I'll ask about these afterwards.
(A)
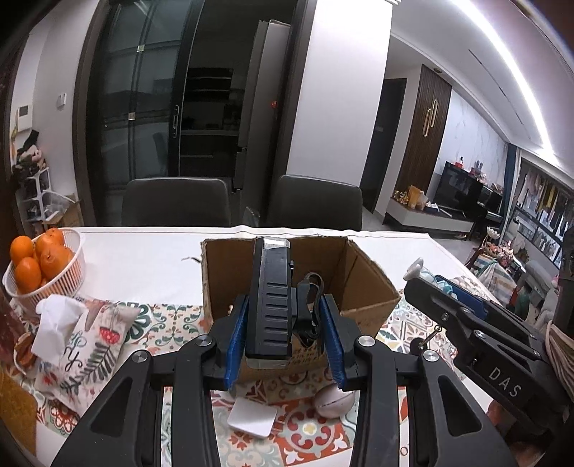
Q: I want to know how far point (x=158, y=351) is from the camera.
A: roughly 271 millimeters
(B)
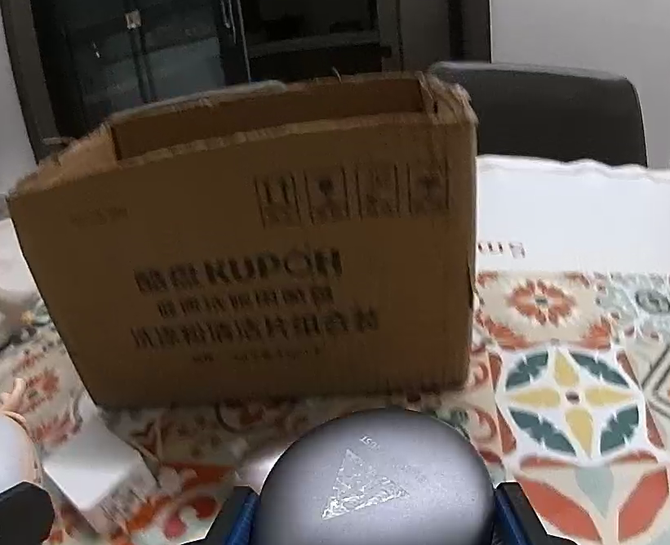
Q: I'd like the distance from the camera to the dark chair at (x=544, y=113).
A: roughly 732 millimeters
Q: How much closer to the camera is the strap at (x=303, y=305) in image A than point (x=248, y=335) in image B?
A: 147 millimeters
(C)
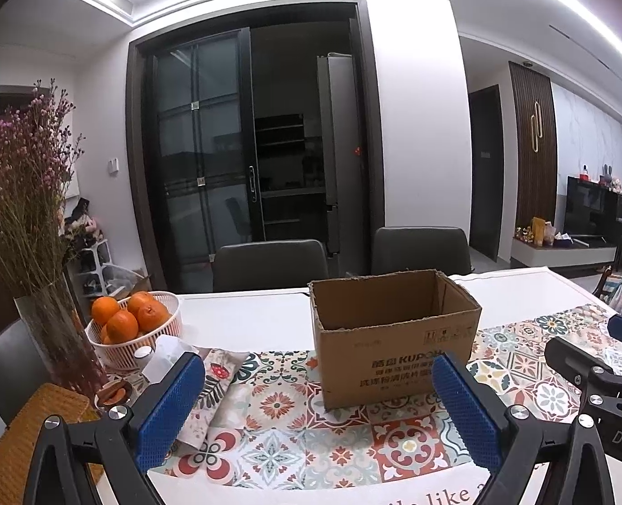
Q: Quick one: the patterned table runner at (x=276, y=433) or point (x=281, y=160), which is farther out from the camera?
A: point (x=281, y=160)
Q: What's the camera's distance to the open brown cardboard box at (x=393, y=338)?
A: roughly 318 millimeters
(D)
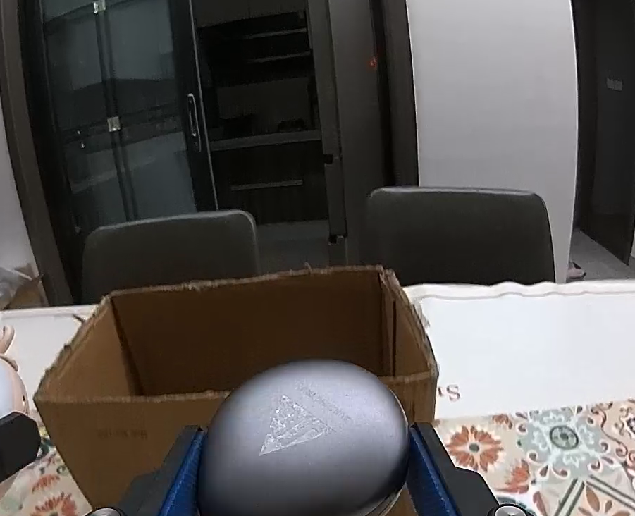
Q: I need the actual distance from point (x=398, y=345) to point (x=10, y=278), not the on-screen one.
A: roughly 1781 millimeters
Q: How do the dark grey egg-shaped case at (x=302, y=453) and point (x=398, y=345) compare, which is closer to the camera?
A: the dark grey egg-shaped case at (x=302, y=453)
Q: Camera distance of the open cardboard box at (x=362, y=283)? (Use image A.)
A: roughly 321 millimeters
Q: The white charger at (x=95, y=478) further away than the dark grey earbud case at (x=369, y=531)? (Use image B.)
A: yes
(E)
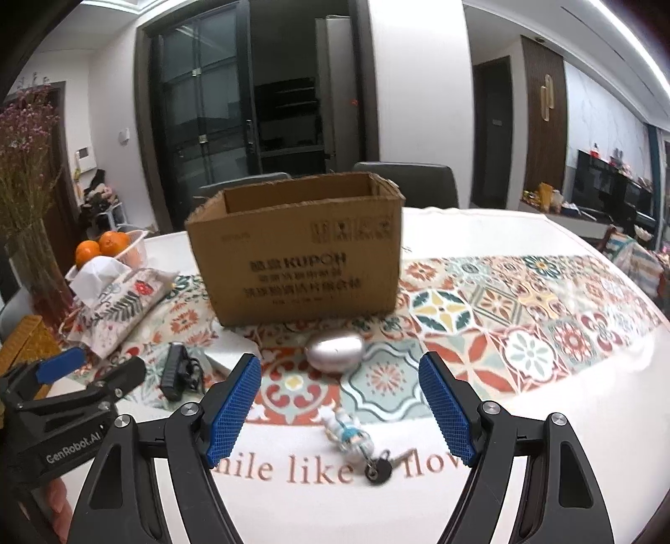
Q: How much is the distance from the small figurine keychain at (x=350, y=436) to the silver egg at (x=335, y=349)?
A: roughly 89 millimeters
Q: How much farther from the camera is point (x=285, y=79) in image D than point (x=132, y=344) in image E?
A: 2872 millimeters
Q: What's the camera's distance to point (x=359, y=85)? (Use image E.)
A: roughly 1168 millimeters
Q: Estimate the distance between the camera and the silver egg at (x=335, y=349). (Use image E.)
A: roughly 242 millimeters
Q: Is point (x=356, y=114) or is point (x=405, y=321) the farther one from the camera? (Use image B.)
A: point (x=356, y=114)
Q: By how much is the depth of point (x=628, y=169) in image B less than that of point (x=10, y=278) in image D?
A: 909 millimeters
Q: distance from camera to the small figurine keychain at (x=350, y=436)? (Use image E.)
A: roughly 170 millimeters
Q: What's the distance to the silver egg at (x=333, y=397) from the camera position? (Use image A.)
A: roughly 234 millimeters
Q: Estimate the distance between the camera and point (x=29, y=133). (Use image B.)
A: roughly 1551 millimeters
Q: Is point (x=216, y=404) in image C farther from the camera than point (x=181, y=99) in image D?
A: no
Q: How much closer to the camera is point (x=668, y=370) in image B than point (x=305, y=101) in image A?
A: 899 millimeters
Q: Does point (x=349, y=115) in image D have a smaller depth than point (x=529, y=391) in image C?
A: no
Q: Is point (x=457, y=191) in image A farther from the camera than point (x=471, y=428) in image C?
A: yes
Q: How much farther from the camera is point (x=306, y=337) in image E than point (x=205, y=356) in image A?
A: 224 millimeters
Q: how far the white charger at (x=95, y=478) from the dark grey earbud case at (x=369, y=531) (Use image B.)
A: roughly 186 millimeters
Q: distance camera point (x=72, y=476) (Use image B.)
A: roughly 216 millimeters
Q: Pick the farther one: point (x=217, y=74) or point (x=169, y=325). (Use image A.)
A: point (x=217, y=74)
